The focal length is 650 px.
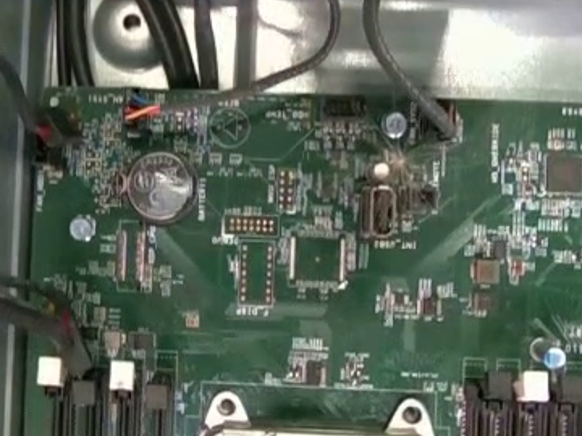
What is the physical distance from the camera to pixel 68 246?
19.4 cm

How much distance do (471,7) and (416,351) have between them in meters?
0.112

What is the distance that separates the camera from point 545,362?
19.6 cm

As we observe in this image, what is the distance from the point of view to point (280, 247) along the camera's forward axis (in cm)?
19.8

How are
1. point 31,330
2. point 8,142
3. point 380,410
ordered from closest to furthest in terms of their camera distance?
point 31,330, point 8,142, point 380,410

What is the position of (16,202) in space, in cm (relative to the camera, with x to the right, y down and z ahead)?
(-8.2, -0.5, 18.5)

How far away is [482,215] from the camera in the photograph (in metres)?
0.202

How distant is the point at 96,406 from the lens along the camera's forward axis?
7.53 inches

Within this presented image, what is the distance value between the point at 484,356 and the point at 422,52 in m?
0.097

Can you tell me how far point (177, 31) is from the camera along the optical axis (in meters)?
0.206

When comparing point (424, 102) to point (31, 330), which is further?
point (424, 102)

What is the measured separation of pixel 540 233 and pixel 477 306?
0.096 ft

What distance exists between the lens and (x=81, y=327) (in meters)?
0.193

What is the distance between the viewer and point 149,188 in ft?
0.620

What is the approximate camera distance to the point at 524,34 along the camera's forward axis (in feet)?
0.706

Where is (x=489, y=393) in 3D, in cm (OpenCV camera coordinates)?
(5.3, 4.8, 18.3)

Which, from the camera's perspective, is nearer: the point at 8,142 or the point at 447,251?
the point at 8,142

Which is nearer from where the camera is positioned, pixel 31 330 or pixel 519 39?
pixel 31 330

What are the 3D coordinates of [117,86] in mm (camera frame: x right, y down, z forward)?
(-58, -44, 210)

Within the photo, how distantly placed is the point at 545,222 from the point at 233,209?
9.5 cm

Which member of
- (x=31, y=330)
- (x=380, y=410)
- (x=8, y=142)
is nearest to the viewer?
(x=31, y=330)

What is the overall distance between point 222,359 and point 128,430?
1.39 inches

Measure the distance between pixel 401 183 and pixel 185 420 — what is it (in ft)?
0.320
